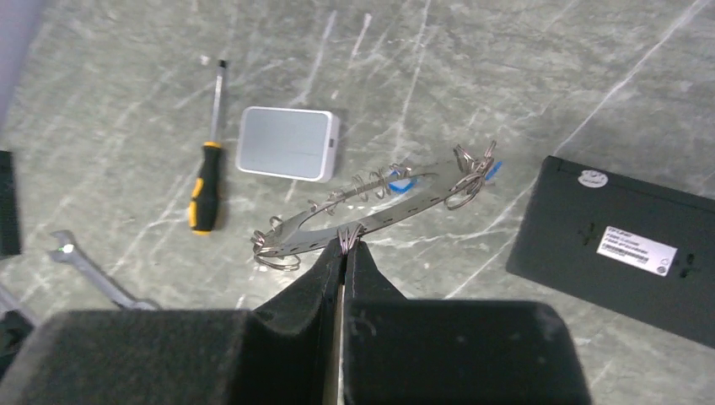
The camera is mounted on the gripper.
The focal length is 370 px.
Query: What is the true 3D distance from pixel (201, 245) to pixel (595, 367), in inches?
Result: Around 16.2 inches.
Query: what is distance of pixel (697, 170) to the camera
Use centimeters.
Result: Around 27.8 centimeters.
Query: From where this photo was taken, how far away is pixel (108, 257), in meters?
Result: Around 0.478 meters.
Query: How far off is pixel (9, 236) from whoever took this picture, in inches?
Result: Around 20.9 inches.
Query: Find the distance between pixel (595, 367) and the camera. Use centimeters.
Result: Around 29.5 centimeters.
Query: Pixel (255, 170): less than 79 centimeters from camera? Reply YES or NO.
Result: YES.
